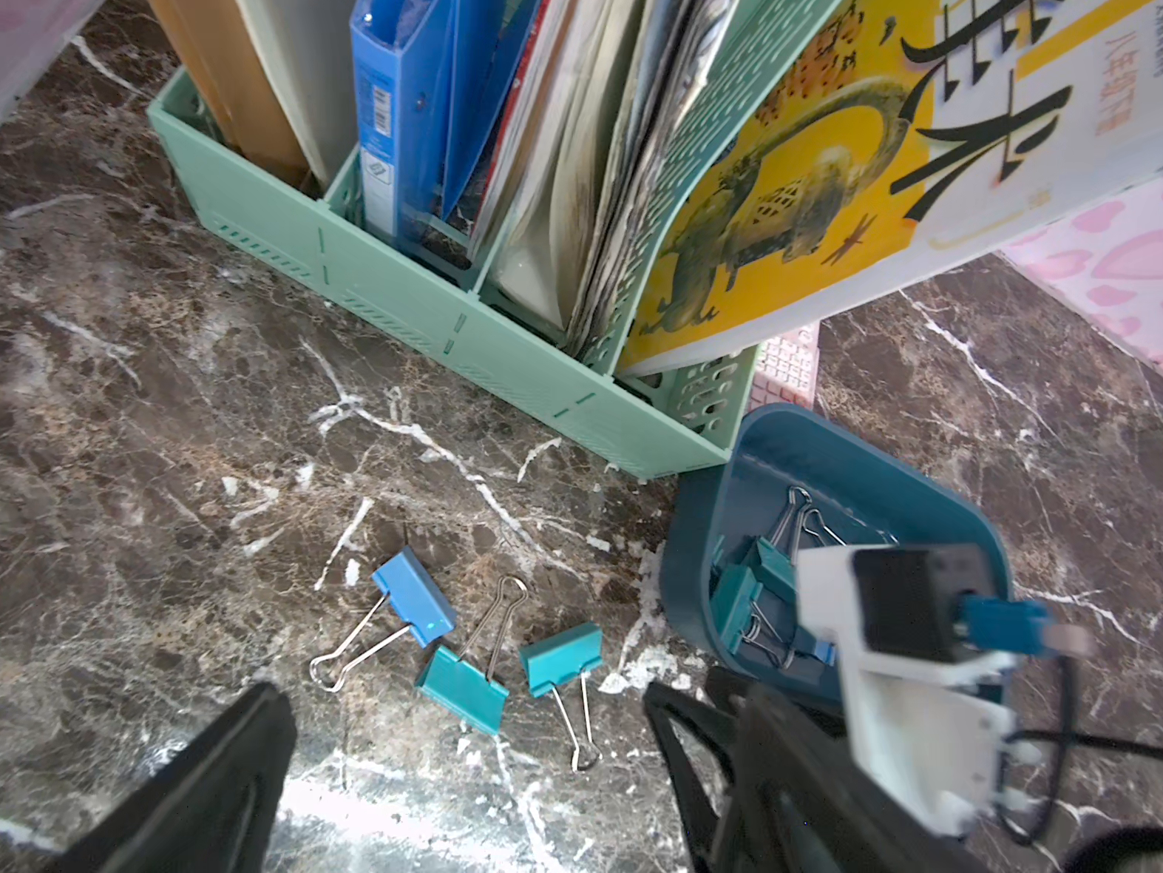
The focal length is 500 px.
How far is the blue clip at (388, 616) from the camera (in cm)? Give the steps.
Real size ~ 8.3 cm
Edges: (310, 672), (435, 584)
Apparent size = sqrt((435 - 310)**2 + (672 - 584)**2) = 153 px
Depth = focal length * real size / apparent size = 500 * 8.3 / 153 = 27.1 cm
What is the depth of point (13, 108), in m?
0.287
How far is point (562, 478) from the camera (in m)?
0.340
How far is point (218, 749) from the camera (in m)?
0.073
